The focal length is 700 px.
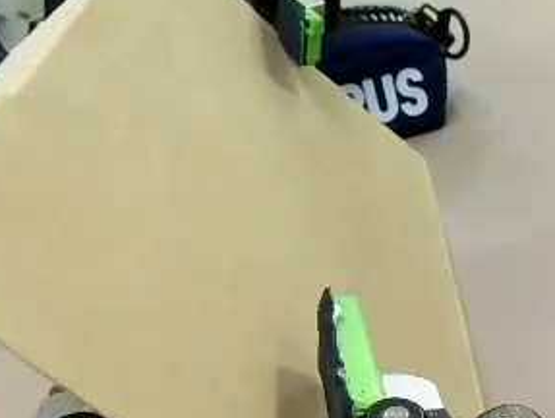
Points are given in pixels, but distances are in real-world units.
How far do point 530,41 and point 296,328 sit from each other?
0.55 metres

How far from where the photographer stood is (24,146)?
123mm

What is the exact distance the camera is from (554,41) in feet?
2.02

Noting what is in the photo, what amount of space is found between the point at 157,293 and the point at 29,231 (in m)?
0.03

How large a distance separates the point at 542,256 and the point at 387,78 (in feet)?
0.64

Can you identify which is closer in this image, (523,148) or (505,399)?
(505,399)

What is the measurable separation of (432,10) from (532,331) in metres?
0.27

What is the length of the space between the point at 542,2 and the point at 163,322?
68.2 centimetres

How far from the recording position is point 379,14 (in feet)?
1.75

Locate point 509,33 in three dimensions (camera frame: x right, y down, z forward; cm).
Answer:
(23.1, -16.7, 65.5)

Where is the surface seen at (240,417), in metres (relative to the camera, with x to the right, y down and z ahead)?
(-0.007, 0.042, 0.137)

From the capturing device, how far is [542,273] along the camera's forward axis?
390mm

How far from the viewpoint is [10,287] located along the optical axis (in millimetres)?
104

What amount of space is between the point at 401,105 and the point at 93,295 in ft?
1.47

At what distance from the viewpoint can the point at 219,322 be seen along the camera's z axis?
0.15 meters

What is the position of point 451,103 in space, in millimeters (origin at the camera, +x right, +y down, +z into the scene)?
(148, -86, 578)

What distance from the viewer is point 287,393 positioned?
6.01 inches

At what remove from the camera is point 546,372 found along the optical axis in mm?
335

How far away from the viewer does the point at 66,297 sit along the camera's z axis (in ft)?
0.37
